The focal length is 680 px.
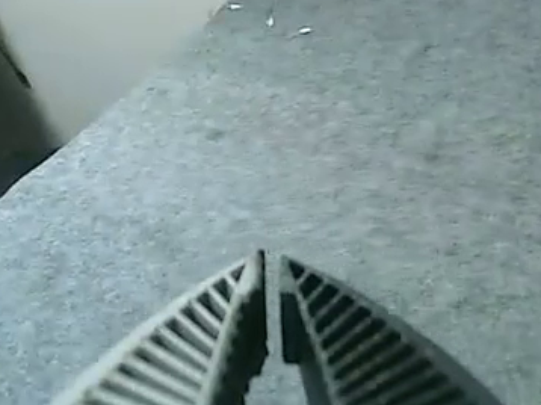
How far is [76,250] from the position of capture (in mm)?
343

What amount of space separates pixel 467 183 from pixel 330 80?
11.1cm

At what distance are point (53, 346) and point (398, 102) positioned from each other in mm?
194

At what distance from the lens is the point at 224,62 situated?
16.19 inches

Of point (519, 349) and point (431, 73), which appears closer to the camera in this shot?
point (519, 349)

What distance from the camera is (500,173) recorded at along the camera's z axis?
28.8 centimetres

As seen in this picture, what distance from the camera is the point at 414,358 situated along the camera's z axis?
0.323 feet

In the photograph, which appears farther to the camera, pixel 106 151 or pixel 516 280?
pixel 106 151

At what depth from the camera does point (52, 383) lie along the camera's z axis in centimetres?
29.6

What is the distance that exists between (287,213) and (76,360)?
10.7 cm

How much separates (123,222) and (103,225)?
0.034ft

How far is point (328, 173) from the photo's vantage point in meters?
0.32

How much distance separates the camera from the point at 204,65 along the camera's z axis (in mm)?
416

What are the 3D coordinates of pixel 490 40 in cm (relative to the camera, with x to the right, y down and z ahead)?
(11.6, -8.5, 34.6)

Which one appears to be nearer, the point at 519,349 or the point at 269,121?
the point at 519,349

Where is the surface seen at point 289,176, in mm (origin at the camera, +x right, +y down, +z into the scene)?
(9, -13, 330)

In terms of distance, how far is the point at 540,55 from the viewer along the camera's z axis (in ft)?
1.07

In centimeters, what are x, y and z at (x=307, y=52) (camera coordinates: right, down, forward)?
(2.1, -8.7, 39.2)

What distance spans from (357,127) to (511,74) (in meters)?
0.08

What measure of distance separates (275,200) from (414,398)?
233 mm

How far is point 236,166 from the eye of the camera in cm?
34.7
